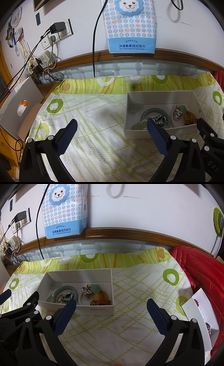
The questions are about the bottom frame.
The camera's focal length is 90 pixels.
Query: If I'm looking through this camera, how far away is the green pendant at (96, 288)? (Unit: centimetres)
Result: 19.6
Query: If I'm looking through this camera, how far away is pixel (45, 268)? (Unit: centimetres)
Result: 26.7
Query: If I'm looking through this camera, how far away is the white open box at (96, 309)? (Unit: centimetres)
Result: 14.3
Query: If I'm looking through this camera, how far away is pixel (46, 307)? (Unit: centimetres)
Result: 14.7
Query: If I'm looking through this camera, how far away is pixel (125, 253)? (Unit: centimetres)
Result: 35.1
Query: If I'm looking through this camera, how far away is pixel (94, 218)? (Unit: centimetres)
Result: 26.7
